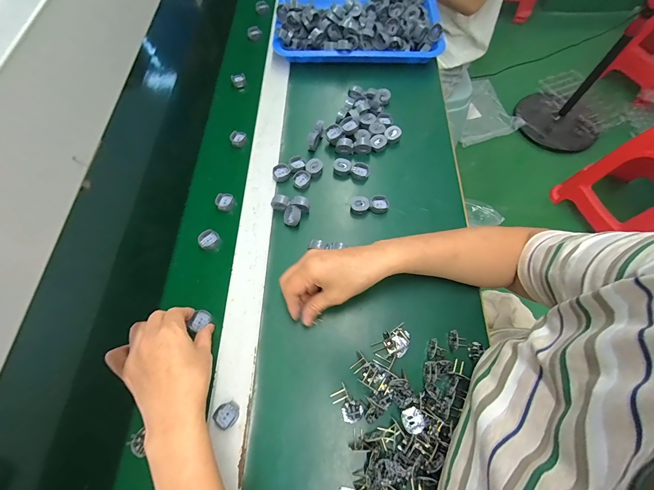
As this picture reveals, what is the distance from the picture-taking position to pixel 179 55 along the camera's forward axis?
1347mm

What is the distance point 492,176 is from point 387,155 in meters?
1.183

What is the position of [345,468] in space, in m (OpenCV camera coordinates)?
(0.021, 0.248, 0.323)

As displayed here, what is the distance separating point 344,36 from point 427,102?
0.664 feet

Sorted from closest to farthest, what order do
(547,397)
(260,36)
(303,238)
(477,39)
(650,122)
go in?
(547,397) < (303,238) < (260,36) < (477,39) < (650,122)

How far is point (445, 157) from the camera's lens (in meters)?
0.492

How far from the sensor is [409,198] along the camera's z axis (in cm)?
45.9

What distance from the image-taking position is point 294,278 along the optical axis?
0.338m

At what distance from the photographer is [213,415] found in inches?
13.13

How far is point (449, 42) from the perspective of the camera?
75.8cm

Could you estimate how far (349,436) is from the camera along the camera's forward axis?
1.096 ft

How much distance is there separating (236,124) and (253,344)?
0.386 m

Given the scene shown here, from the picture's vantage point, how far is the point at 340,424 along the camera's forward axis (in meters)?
0.340

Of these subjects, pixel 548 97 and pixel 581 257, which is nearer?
pixel 581 257

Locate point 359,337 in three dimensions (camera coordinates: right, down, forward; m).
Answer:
(0.041, 0.119, 0.374)

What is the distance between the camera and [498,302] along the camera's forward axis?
0.521 metres

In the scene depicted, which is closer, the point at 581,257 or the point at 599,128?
the point at 581,257

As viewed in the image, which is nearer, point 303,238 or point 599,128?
point 303,238

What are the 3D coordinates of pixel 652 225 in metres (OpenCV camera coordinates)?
(1.136, -0.068, 1.014)

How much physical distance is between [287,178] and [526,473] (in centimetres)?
42.9

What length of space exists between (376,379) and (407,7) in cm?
68.8

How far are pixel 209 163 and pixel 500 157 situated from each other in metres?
1.391

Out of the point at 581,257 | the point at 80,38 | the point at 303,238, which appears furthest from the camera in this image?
the point at 303,238
